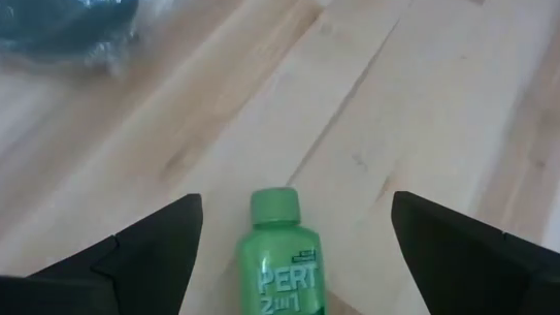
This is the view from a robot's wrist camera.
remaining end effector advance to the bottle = 0.020 metres
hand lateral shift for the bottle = 0.007 metres left
